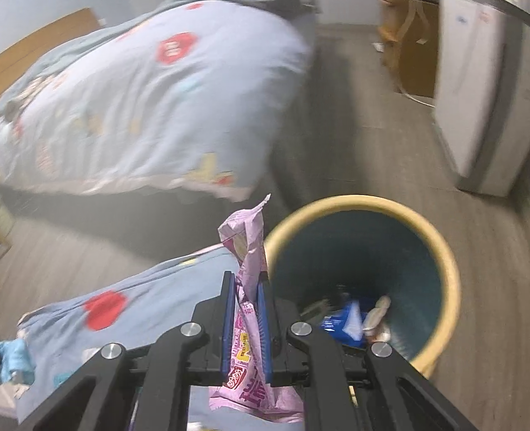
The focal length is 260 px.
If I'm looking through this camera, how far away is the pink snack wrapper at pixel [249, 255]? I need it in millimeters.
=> 109 millimeters
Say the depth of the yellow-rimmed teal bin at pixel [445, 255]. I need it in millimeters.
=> 269 millimeters
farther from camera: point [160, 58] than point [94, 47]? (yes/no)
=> No
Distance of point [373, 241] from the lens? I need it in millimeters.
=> 380 millimeters
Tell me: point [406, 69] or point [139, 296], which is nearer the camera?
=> Point [139, 296]
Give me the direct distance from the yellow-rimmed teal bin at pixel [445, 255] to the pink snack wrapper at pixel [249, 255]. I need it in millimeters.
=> 291 millimeters
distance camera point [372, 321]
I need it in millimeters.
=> 396 millimeters
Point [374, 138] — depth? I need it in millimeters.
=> 847 millimeters
